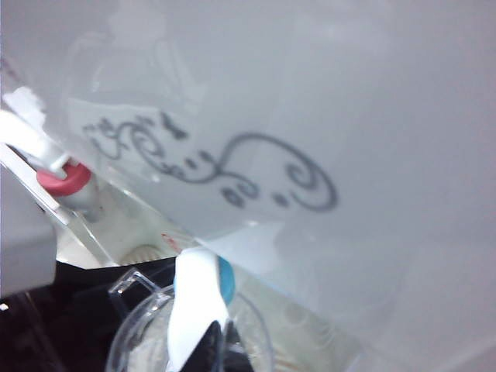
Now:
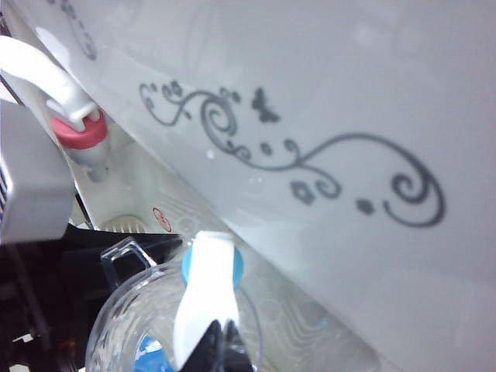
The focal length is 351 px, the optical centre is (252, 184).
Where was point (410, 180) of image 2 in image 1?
[299, 169]
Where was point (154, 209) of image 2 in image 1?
[163, 235]
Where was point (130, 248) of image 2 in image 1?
[135, 278]
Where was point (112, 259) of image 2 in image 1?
[120, 292]
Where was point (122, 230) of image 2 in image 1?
[138, 261]
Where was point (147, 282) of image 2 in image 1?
[156, 307]
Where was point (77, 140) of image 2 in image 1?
[63, 187]
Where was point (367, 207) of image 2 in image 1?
[282, 200]
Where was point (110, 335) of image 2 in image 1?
[130, 365]
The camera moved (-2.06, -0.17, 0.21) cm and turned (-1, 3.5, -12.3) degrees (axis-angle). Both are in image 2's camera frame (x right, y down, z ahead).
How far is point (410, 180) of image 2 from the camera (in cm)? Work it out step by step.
Match in image 1: (299, 169)
Lens distortion: small
Corrected for the turn = (299, 169) rotated by (1, -3.5, 12.3) degrees = (280, 171)
Shift in x = 280 - 410 = -130 px
Pixels from centre = 280 - 252 = 28 px
Depth = (focal length * move right - pixels from centre * move ahead) / shift = (351 * (-2.06) - 28 * 0.21) / (-130) = (-723.06 - 5.88) / (-130) = -728.94 / (-130) = 5.6 cm
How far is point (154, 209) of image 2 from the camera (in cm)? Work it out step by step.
Match in image 1: (163, 235)
Lens distortion: small
Corrected for the turn = (163, 235) rotated by (1, -3.5, 12.3) degrees = (132, 207)
Shift in x = 132 - 154 = -22 px
Pixels from centre = 132 - 252 = -120 px
Depth = (focal length * move right - pixels from centre * move ahead) / shift = (351 * (-2.06) - (-120) * 0.21) / (-22) = (-723.06 - (-25.2)) / (-22) = -697.86 / (-22) = 31.7 cm
